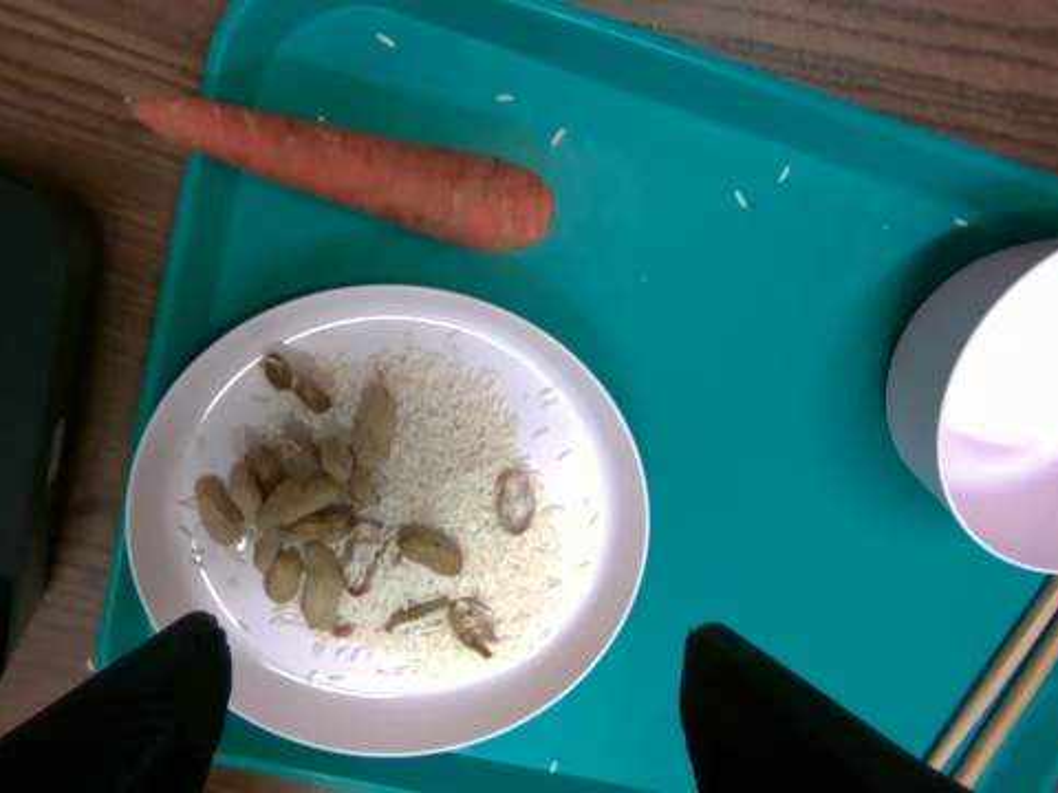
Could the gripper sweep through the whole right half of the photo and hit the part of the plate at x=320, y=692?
No.
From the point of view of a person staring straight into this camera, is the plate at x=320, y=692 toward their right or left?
Right.
